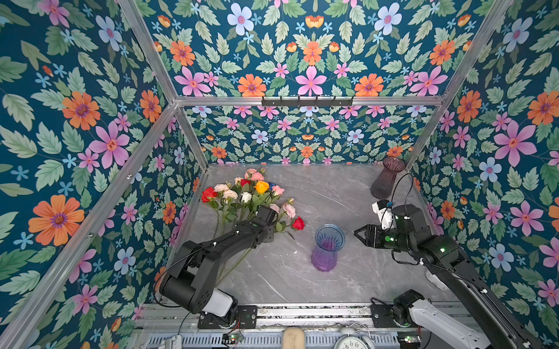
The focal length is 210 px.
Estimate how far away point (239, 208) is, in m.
1.036
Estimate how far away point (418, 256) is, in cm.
49.6
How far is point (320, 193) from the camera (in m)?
1.097
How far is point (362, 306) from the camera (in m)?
0.783
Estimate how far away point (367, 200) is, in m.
1.077
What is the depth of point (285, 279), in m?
0.841
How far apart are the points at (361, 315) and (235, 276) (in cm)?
49.3
